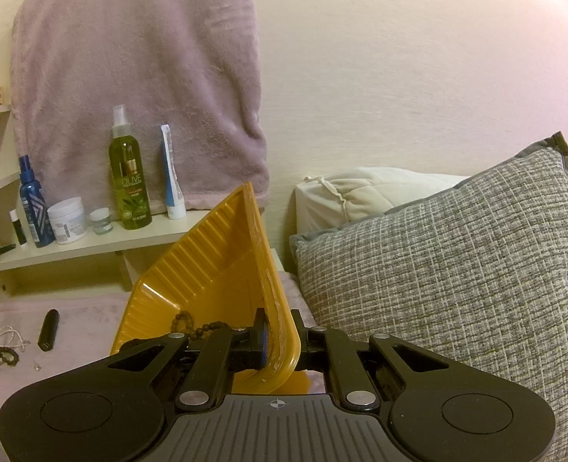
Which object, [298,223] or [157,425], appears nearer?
[157,425]

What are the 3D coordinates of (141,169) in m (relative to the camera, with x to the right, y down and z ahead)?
(-0.198, -0.088, 0.355)

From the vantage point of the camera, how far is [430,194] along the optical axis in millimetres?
369

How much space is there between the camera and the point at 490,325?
18.2cm

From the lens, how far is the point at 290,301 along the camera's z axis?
363 millimetres

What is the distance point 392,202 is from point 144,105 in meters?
0.375

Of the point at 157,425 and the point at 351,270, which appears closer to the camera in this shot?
the point at 157,425

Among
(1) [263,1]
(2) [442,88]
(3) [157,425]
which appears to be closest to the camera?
(3) [157,425]

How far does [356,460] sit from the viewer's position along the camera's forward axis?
3.6 cm

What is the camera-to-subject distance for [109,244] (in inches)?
13.15

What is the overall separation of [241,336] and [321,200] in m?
0.353

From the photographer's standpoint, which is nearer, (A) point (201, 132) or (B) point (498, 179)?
(B) point (498, 179)

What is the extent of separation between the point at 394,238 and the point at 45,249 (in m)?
0.486

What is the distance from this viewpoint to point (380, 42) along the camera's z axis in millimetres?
419

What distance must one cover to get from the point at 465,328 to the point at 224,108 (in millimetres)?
394

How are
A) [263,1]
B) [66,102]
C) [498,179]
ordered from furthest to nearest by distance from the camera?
[263,1] > [66,102] > [498,179]

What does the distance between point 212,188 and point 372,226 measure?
0.788 feet

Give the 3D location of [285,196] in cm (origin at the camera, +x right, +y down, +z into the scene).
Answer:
(0.4, -6.1, 50.3)

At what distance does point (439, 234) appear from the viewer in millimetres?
254

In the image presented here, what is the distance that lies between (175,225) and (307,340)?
1.083 ft

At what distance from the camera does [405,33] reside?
417mm

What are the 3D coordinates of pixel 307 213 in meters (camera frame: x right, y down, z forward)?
(0.038, -0.028, 0.458)

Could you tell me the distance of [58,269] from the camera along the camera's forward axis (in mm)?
406
